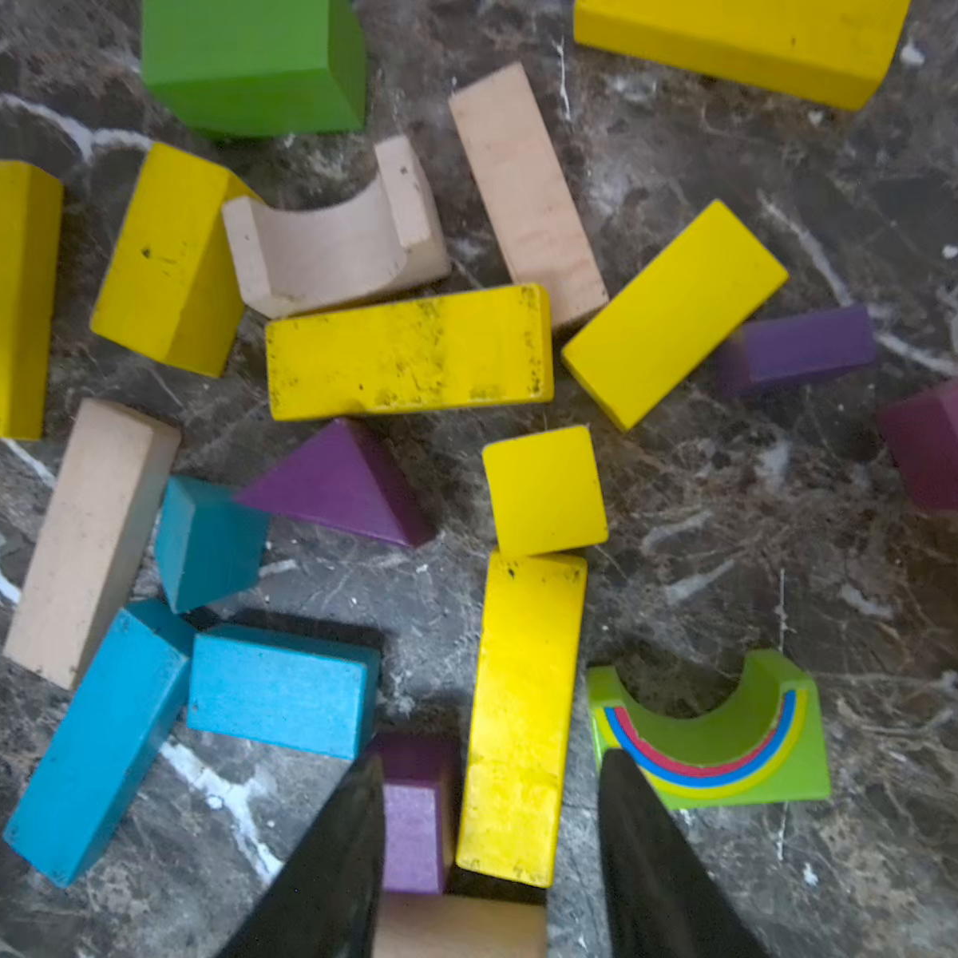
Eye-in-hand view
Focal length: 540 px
Measured at the fingertips, my distance to the purple cube is 6.9 cm.
The lateral move that lines the hand up with the yellow bar is 0.9 cm to the right.
The left/right gap between the gripper fingers and the rainbow arch measures 6.1 cm to the right.
The axial distance from the jaws to the rainbow arch is 4.0 cm.
